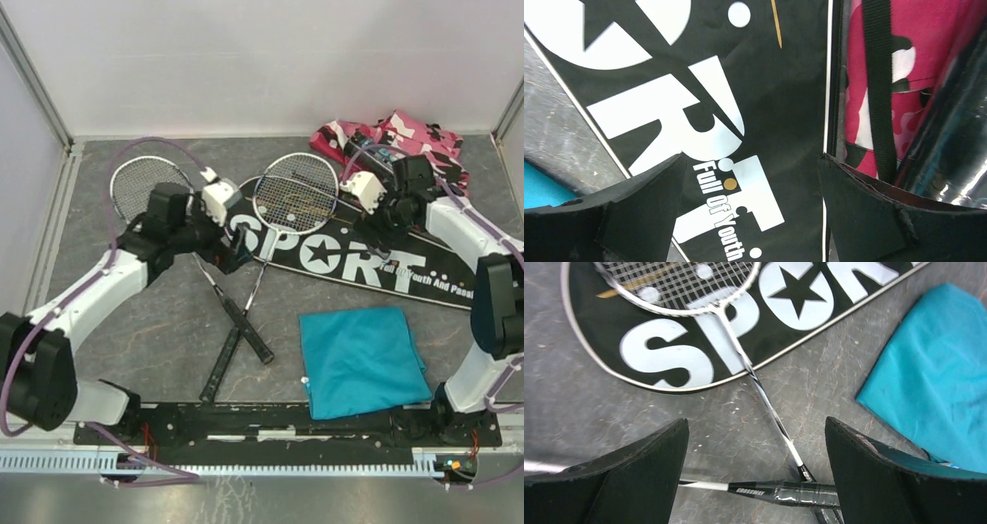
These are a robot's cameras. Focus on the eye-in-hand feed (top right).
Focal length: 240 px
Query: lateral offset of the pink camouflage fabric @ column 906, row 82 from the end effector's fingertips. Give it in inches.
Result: right by 4.9 inches
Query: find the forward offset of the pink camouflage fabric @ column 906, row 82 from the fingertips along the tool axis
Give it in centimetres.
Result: around 6.9 centimetres
